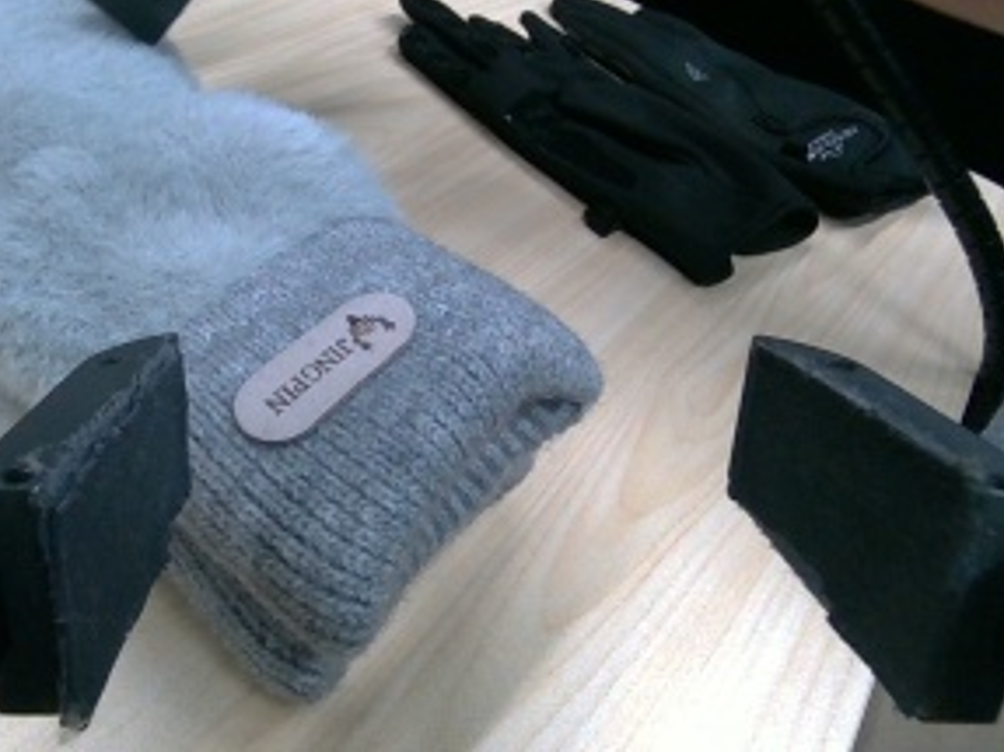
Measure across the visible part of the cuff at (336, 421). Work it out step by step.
Actual size ~ 8.9 cm
Opposite edges: (182, 590), (478, 268)
Size in the image = sqrt((478 - 182)**2 + (590 - 268)**2) = 437 px
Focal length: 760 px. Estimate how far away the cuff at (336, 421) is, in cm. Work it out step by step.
Depth = focal length * actual size / size in the image = 760 * 8.9 / 437 = 15.5 cm
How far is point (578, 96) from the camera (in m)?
0.34
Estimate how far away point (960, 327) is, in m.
0.30
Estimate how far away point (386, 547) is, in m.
0.13
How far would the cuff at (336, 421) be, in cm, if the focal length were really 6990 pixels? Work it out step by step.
Depth = focal length * actual size / size in the image = 6990 * 8.9 / 437 = 142.4 cm
